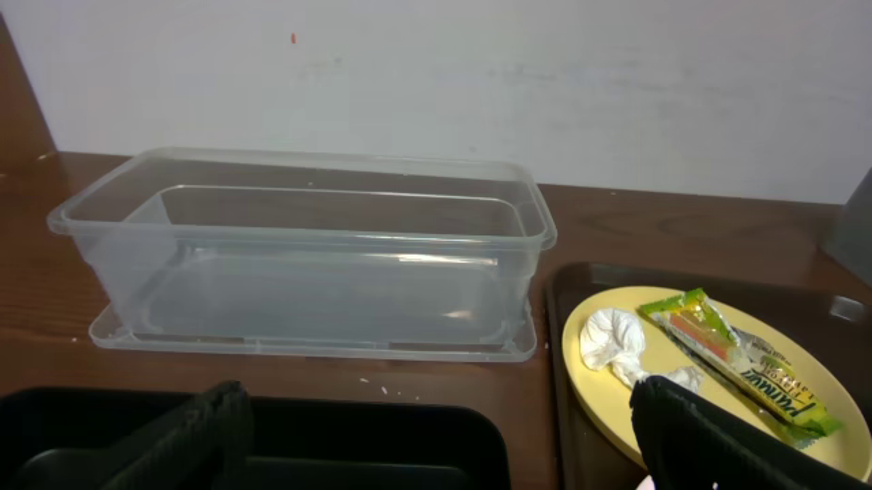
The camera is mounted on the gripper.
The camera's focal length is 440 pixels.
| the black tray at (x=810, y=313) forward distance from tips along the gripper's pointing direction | 256 mm |
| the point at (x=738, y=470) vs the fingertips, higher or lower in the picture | lower |
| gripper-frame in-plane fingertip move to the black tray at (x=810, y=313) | right by 333 mm / down by 156 mm |
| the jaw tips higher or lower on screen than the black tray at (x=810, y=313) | lower |
